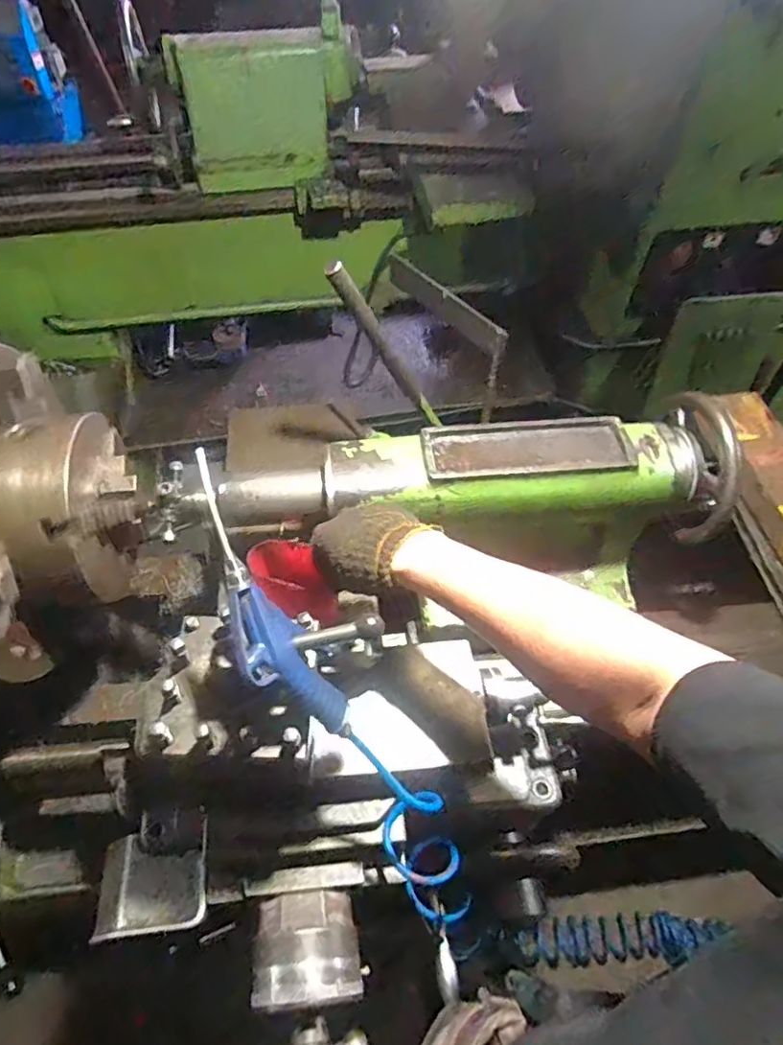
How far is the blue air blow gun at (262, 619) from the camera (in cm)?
49.0
